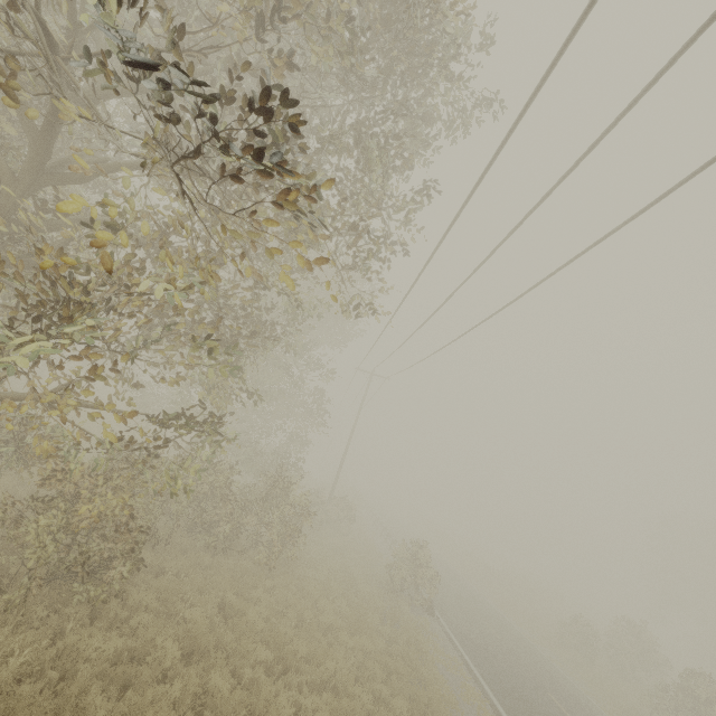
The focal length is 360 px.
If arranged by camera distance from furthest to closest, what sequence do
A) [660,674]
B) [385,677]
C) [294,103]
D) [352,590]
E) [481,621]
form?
[660,674], [481,621], [352,590], [385,677], [294,103]

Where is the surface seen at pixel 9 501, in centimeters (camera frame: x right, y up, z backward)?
(-959, -396, -985)

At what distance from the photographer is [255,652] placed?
8.30m

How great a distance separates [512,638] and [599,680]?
5628 millimetres

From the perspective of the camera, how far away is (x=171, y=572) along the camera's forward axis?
10586 mm

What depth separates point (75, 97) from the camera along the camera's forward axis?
595 centimetres

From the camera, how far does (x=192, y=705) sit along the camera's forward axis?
6.59 meters

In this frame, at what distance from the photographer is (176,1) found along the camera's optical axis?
6.57m

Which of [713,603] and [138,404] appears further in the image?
[713,603]

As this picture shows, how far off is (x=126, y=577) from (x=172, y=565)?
336cm

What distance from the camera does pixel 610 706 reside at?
56.2 ft

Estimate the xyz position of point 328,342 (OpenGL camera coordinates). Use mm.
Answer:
(-1896, 966, -22891)

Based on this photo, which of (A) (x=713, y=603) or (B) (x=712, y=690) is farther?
(A) (x=713, y=603)

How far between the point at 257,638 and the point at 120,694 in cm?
362

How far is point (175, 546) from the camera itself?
11.5 metres

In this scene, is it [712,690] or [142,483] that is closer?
[142,483]

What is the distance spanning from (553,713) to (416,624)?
17.2 ft

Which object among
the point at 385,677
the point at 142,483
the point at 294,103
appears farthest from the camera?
the point at 385,677

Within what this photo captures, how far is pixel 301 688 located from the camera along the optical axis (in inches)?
337

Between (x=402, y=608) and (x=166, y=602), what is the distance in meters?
11.3

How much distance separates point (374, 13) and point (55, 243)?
7.10 meters
